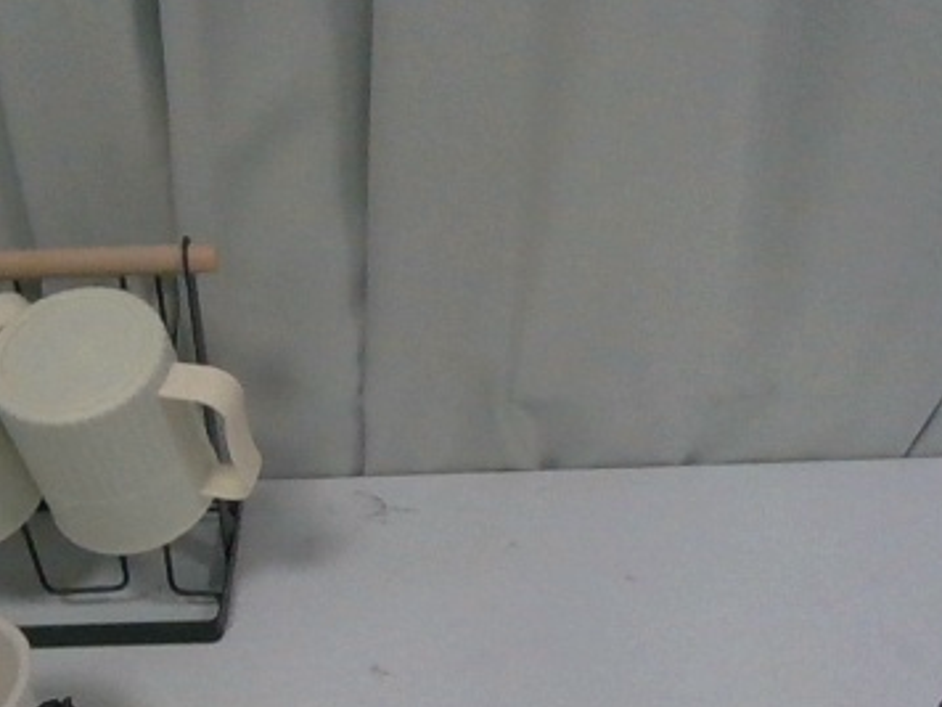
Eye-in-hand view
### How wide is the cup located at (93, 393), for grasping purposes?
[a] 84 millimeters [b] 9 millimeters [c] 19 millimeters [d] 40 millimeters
a

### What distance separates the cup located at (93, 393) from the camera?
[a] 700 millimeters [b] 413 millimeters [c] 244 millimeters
b

